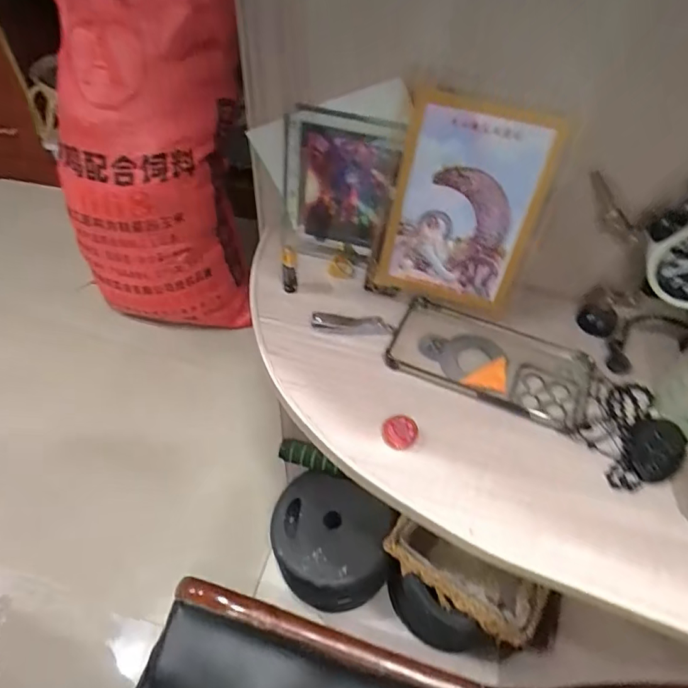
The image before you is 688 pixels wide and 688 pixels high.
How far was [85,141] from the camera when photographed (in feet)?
4.338

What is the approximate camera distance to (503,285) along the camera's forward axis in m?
0.445

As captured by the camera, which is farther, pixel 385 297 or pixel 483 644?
pixel 483 644

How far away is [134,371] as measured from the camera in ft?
5.299

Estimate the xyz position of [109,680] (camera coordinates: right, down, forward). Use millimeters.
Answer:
(-471, 675, 1000)

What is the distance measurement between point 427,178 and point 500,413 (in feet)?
0.658

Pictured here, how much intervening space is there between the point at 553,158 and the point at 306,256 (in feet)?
0.799

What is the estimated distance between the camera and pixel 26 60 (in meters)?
1.586

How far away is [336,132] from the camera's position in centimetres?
42.1

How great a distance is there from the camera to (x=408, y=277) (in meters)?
0.458

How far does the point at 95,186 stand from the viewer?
1.198 m

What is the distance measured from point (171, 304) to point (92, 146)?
1.517 feet

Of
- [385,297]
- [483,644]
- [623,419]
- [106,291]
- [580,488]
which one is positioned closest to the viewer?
[580,488]

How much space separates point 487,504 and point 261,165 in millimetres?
404

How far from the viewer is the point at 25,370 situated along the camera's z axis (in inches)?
68.98

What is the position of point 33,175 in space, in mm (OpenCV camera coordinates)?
(-1130, -612, 1813)

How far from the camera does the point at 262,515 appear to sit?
3.891 feet

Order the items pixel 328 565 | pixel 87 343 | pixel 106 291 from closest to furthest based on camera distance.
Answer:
pixel 328 565 < pixel 106 291 < pixel 87 343

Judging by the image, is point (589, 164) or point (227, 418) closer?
point (589, 164)

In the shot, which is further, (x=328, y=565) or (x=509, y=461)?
(x=328, y=565)

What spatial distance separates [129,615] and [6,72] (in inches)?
64.59

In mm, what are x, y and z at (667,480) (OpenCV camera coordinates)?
(241, 102, 372)

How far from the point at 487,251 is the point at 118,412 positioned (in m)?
1.564
